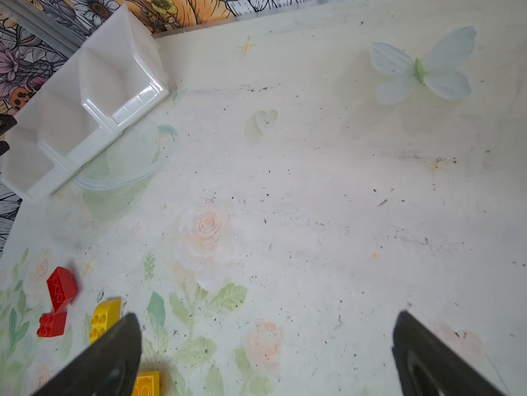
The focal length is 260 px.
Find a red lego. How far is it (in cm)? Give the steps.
Position in the image: (60, 282)
Edge pixels: (57, 267), (66, 305)
Span in the image = √((66 − 57)² + (305 − 267)²) = 39 px
True span ≈ 6.6 cm
Depth = focal length × true span ÷ span in the image = 260 × 6.6 ÷ 39 = 44.0 cm
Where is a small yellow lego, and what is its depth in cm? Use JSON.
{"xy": [106, 315], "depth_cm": 35.9}
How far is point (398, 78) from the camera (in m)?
0.292
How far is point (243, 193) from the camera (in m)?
0.337
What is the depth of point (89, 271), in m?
0.427
